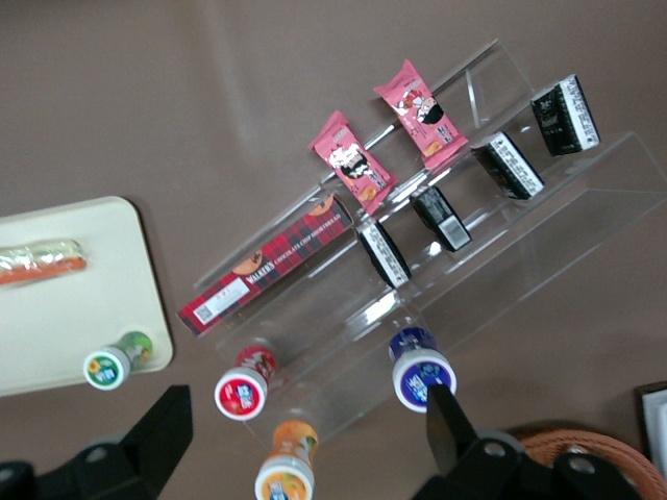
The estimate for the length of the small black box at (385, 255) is 7.7 cm.
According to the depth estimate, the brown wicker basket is 56.3 cm from the camera.
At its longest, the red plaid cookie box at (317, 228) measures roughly 23.7 cm.
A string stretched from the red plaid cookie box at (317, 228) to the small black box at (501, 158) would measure 21.0 cm.
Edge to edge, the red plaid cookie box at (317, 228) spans 4.1 cm.
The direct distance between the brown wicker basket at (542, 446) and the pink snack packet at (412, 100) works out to 50.7 cm.
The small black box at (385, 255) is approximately 3.2 cm in width.
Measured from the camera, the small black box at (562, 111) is 40.4 cm away.
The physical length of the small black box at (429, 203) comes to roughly 7.5 cm.
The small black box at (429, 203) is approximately 3.2 cm in width.
